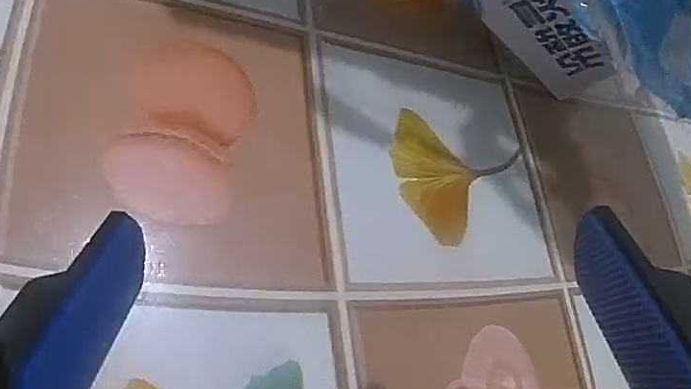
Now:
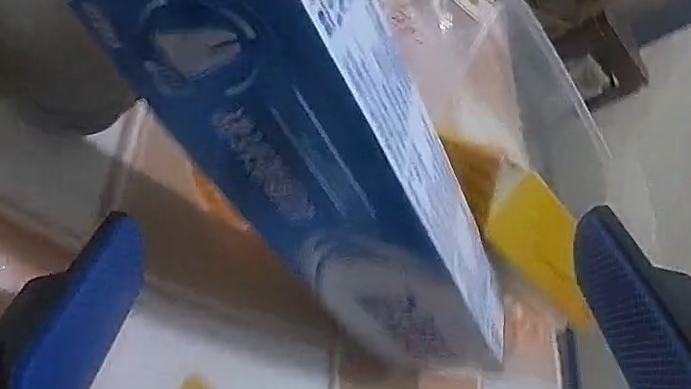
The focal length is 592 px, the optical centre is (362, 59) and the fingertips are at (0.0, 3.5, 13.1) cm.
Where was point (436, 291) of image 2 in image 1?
out of view
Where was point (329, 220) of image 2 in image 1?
out of view
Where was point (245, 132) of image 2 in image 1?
out of view
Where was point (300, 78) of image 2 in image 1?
out of view
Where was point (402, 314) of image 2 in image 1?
[548, 15]
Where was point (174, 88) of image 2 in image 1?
out of view
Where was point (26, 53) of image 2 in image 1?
out of view
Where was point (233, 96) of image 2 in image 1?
out of view
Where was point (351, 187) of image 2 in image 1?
out of view
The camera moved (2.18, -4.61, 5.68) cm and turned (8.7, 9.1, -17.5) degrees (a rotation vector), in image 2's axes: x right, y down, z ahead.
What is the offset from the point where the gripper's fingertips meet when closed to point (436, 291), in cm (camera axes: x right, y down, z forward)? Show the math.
In image 1: out of view, so can't triangulate
Depth by eye ≈ 16.5 cm
Right of the camera ≈ 2.2 cm
Down from the camera ≈ 6.9 cm
Offset = (right, down, depth) − fingertips = (2.2, 6.9, 16.5) − (0.0, 3.5, 13.1) = (2.2, 3.4, 3.4) cm
Between the fingers? no
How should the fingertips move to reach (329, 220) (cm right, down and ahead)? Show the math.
In image 1: out of view, so can't triangulate
Depth by eye ≈ 14.3 cm
Right of the camera = (x − centre x) × depth / focal length = (329 − 362) × 14.3 / 592 = -0.8 cm
Down from the camera = (y − centre y) × depth / focal length = (220 − 59) × 14.3 / 592 = 3.9 cm
Offset = (right, down, depth) − fingertips = (-0.8, 3.9, 14.3) − (0.0, 3.5, 13.1) = (-0.8, 0.4, 1.2) cm
Between the fingers? maybe
